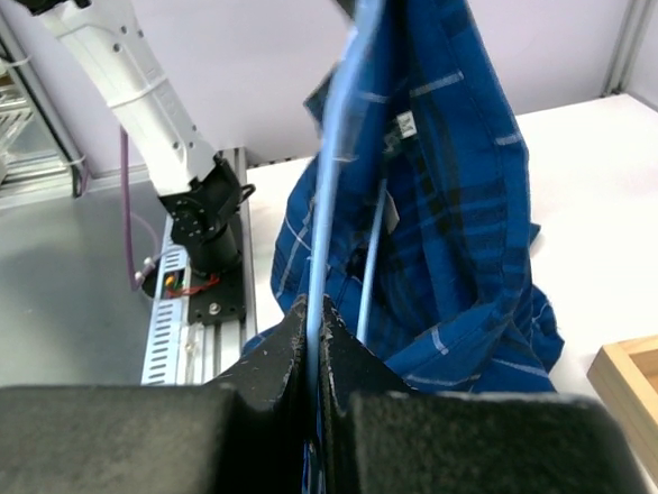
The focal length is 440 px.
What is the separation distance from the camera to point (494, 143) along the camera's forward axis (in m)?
0.164

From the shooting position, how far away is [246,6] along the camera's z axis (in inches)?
25.94

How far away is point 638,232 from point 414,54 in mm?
530

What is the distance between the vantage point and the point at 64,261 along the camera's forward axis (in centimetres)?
63.5

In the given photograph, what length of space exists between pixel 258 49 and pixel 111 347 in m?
0.498

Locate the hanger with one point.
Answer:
(335,163)

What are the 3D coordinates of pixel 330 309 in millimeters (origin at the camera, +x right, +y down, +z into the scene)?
(0, 19, 132)

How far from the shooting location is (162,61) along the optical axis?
2.263 ft

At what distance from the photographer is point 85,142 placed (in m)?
0.750

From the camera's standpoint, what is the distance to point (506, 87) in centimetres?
82.2

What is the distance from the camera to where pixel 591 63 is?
2.688 feet

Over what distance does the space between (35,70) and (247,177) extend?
1.178 ft

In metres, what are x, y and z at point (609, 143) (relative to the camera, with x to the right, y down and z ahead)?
(0.445, -0.165, 0.697)

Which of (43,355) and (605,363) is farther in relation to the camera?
(43,355)

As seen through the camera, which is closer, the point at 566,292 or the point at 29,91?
the point at 566,292

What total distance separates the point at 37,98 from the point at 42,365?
429mm

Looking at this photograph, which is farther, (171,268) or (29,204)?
(29,204)

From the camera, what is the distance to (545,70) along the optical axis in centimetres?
81.1
